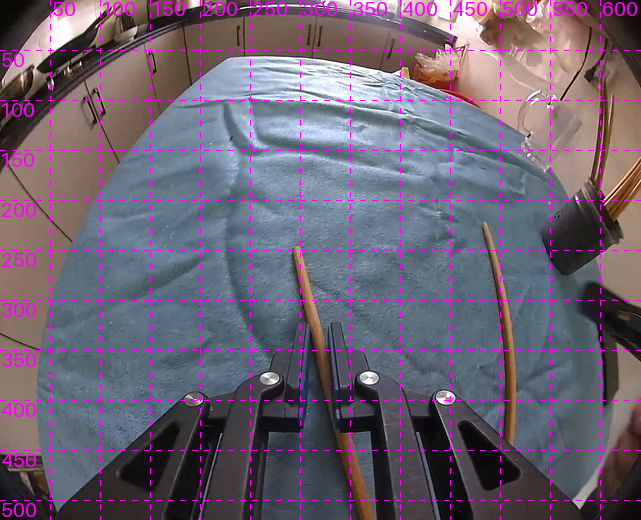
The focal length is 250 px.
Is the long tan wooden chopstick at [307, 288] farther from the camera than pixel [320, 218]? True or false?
False.
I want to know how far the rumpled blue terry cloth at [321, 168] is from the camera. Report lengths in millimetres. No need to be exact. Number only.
187
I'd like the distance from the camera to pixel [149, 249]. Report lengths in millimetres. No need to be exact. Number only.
137
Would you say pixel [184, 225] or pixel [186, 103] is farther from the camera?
pixel [186, 103]
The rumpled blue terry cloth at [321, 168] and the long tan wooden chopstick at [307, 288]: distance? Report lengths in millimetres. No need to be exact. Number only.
104
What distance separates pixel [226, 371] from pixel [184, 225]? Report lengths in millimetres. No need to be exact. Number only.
100
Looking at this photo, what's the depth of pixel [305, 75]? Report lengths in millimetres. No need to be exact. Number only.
285
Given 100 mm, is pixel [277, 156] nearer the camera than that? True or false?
False.
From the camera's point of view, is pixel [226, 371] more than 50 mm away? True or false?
True.
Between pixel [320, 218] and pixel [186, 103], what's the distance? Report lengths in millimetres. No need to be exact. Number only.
246
